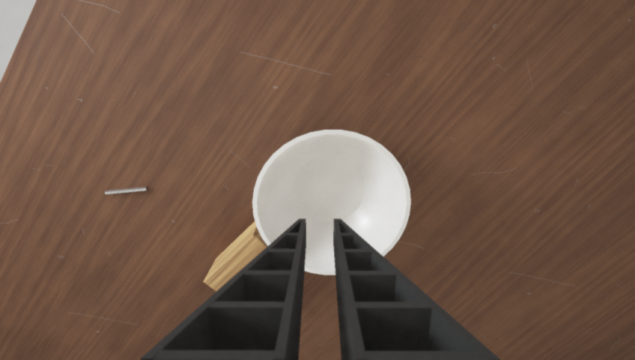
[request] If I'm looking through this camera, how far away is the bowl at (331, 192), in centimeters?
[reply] 24.5cm
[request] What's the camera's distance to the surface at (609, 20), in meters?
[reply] 0.208m
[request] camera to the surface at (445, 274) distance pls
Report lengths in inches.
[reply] 10.9in
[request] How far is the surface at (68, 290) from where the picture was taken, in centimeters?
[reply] 28.0cm
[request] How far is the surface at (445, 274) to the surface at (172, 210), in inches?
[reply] 9.8in
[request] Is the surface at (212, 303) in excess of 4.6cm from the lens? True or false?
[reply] true
